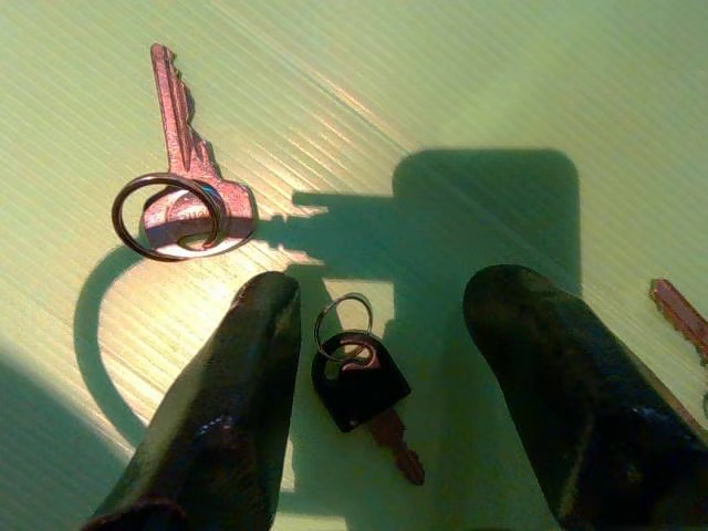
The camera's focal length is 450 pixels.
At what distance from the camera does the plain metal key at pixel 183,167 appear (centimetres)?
11.0 centimetres.

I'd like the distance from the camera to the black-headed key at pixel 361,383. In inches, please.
4.3 inches.

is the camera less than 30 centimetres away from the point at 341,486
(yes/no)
Yes.

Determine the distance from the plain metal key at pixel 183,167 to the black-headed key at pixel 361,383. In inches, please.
2.7 inches.

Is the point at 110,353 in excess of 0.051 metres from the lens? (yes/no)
Yes.

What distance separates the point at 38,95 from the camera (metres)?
0.114 metres.

